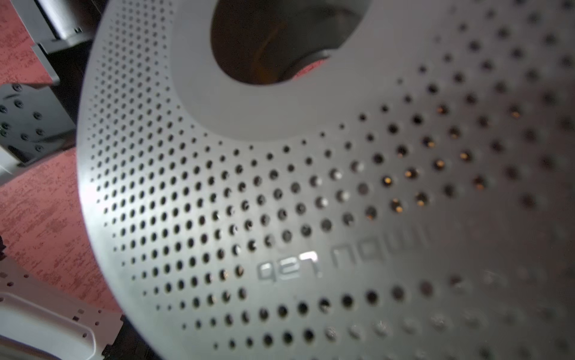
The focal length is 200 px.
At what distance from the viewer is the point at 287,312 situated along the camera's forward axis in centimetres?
4.1

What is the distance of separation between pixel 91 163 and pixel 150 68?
0.040 metres

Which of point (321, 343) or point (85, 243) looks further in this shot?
point (85, 243)

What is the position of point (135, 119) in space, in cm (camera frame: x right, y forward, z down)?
(-5.1, 7.0, -1.8)

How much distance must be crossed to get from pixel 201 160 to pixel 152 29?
57 mm

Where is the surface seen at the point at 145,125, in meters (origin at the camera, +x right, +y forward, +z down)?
(-0.046, 0.067, -0.015)

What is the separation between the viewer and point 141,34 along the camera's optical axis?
0.077 metres

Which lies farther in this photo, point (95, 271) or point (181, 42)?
point (95, 271)

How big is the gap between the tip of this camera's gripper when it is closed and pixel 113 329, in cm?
39.8

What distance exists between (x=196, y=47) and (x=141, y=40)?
0.089 ft

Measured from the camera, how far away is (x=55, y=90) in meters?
0.172

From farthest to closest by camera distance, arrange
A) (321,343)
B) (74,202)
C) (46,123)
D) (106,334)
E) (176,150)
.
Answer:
(74,202) > (106,334) > (46,123) > (176,150) > (321,343)

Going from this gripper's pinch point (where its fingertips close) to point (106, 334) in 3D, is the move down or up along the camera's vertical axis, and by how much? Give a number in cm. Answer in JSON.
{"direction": "down", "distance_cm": 18.1}

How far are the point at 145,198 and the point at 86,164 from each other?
0.036m

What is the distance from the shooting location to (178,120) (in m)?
0.063

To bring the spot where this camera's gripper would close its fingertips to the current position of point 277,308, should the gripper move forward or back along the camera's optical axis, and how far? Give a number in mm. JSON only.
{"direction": "back", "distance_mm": 52}

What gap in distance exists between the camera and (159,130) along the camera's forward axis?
66mm

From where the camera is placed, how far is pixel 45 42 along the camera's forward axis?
0.167m

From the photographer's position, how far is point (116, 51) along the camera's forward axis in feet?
0.265

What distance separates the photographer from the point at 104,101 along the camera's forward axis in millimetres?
78

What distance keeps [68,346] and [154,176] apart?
400mm

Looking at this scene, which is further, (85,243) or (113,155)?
(85,243)

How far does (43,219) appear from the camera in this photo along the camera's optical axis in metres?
0.503

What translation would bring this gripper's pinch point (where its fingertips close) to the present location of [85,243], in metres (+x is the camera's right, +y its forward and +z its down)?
(-0.534, 0.449, 0.123)

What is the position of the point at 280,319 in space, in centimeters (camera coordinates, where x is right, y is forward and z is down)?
(-0.1, 4.2, 2.8)

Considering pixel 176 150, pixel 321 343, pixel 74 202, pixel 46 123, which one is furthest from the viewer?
pixel 74 202
